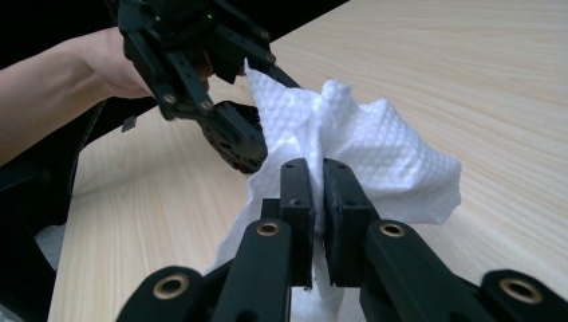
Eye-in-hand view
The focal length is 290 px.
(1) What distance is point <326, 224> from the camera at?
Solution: 8.8 cm
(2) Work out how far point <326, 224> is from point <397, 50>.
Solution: 33.4 cm
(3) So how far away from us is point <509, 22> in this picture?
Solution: 31.7 cm
